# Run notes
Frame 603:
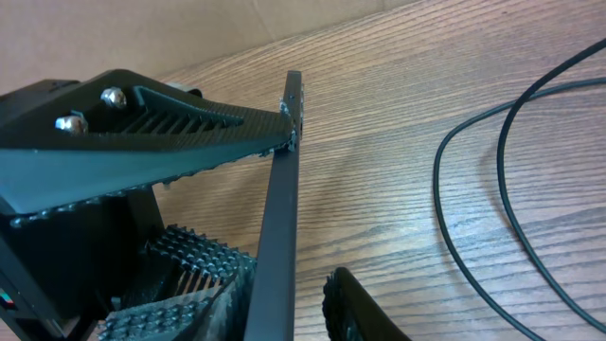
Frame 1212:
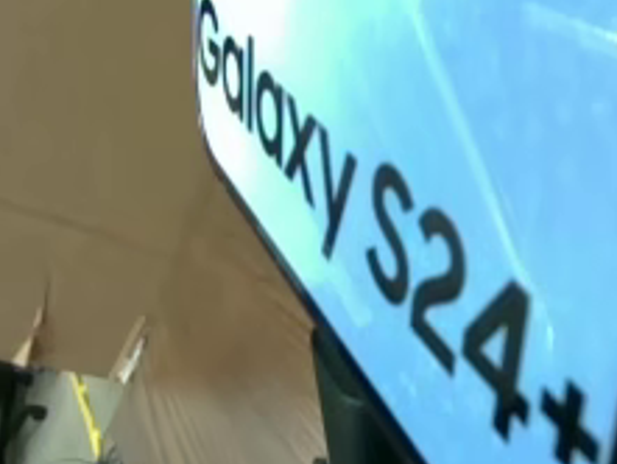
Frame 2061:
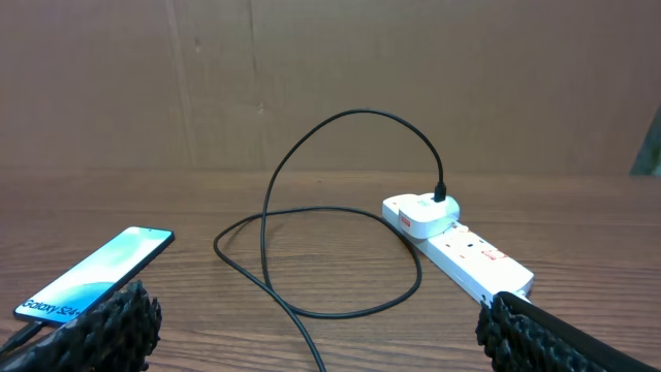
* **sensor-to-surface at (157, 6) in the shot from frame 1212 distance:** 865 mm
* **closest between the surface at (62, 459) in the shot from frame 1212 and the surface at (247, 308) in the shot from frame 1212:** The surface at (247, 308) in the shot from frame 1212
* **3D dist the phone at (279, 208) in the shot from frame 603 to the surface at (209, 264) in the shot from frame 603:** 85 mm
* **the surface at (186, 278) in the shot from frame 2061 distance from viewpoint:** 376 mm
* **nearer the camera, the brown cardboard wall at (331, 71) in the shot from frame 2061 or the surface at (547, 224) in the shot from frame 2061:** The surface at (547, 224) in the shot from frame 2061
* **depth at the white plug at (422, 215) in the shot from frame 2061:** 385 mm
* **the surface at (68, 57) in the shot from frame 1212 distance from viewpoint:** 860 mm
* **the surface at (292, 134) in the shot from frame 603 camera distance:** 99 mm
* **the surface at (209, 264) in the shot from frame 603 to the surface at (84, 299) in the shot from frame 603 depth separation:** 35 mm
